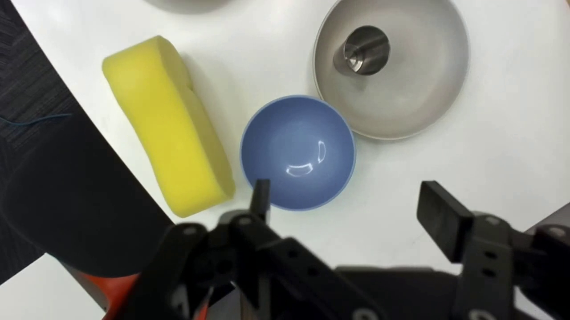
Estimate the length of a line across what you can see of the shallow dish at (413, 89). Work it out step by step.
Physical span ≈ 22.2 cm
Edge pixels: (314, 70), (467, 70)
Span in the image = 467 - 314 = 153 px
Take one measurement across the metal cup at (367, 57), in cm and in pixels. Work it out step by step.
Physical span ≈ 6.1 cm
Edge pixels: (346, 39), (381, 69)
Span in the image = √((381 - 346)² + (69 - 39)²) = 46 px
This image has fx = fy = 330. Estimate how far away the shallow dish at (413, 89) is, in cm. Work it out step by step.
Depth = focal length · physical span / span in the image = 330 · 22.2 / 153 = 47.9 cm
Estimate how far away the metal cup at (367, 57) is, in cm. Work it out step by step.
Depth = focal length · physical span / span in the image = 330 · 6.1 / 46 = 43.8 cm
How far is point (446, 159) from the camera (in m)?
0.529
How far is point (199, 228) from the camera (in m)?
0.115
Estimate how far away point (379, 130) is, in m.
0.513
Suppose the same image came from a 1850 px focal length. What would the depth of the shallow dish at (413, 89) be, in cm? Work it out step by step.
Depth = focal length · physical span / span in the image = 1850 · 22.2 / 153 = 268.4 cm
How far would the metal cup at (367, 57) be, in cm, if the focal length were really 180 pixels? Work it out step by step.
Depth = focal length · physical span / span in the image = 180 · 6.1 / 46 = 23.9 cm
